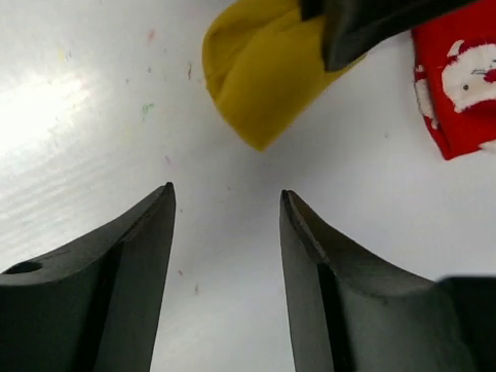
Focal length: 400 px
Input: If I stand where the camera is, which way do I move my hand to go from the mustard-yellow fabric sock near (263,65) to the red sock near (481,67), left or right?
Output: Right
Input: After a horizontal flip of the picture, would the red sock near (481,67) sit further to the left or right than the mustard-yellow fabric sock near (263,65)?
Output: Left
